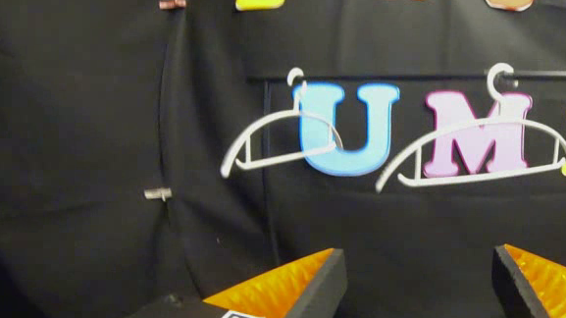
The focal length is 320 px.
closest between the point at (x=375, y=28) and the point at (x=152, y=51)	The point at (x=375, y=28)
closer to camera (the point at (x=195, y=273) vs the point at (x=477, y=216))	The point at (x=477, y=216)
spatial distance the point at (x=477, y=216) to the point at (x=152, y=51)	126.4 centimetres
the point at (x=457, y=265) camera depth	90.1 centimetres
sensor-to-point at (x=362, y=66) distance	90.8 centimetres
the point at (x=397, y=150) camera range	92.1 centimetres
